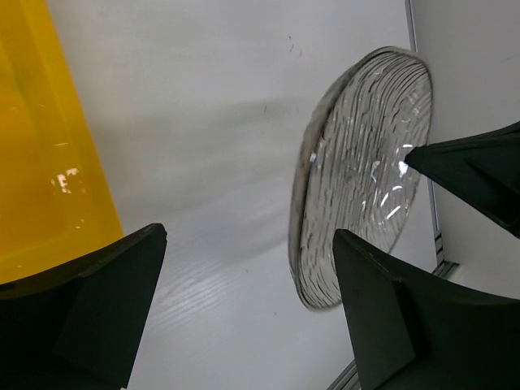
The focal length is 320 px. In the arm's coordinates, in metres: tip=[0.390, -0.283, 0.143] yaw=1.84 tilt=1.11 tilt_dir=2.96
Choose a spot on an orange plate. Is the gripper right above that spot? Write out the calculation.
Orange plate: at (58, 215)
Spot straight below the gripper: (145, 225)
Offset right in the picture: about -0.057 m
Offset up in the picture: about 0.007 m
Picture right, in the arm's axes = (cos(yaw), sin(yaw)) = (cos(1.84), sin(1.84)) = (-0.266, 0.964)
Picture up, in the arm's axes = (-sin(yaw), cos(yaw)) = (-0.964, -0.266)
Move = offset right * picture right + offset up * picture up = -0.057 * (-0.266, 0.964) + 0.007 * (-0.964, -0.266) = (0.008, -0.057) m
Target = tip + move = (0.390, -0.283) + (0.008, -0.057) = (0.398, -0.340) m
Distance to move = sqrt(0.008^2 + (-0.057)^2) = 0.058 m
Lined up (within 0.02 m)? 0.058 >= 0.02, so no
